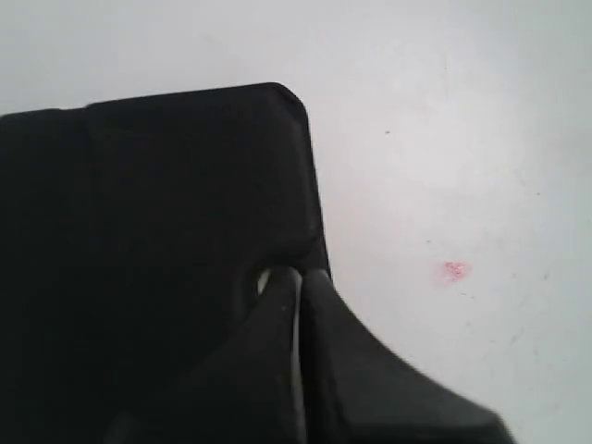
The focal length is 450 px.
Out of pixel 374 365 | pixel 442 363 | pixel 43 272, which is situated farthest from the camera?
pixel 442 363

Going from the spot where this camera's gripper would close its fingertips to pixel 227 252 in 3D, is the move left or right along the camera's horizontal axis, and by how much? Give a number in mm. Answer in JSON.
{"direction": "left", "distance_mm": 32}

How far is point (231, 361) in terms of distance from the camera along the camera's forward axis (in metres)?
0.073

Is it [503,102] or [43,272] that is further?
[503,102]

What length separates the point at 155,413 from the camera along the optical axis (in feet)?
0.181

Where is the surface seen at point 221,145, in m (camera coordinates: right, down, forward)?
(-0.034, -0.026, 0.211)

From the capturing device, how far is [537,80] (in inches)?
10.97

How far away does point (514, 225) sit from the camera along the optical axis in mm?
271

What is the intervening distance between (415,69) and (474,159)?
64mm

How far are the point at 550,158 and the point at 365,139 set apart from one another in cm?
11.2

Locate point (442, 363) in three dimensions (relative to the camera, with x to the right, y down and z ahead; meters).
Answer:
(0.085, 0.093, 0.264)

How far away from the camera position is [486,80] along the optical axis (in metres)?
0.277

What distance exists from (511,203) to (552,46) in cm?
10.0

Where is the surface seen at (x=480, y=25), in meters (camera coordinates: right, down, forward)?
(0.113, -0.107, 0.279)

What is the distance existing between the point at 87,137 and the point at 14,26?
11.3cm

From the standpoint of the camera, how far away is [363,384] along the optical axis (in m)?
0.066

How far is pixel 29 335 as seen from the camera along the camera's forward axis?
20.2cm

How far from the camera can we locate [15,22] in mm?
265

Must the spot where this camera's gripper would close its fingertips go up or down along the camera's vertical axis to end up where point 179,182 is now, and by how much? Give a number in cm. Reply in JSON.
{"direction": "up", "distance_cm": 4.0}

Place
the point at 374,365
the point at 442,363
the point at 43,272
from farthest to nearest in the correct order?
the point at 442,363 → the point at 43,272 → the point at 374,365

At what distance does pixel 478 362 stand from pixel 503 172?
11.2 cm

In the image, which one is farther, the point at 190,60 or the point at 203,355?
the point at 190,60

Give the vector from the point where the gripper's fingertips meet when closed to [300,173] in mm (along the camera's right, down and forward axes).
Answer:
(1, -45, 93)

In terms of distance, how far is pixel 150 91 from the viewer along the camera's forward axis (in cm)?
26.7

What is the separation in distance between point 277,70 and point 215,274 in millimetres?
131

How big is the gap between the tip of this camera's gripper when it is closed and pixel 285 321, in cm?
3.2
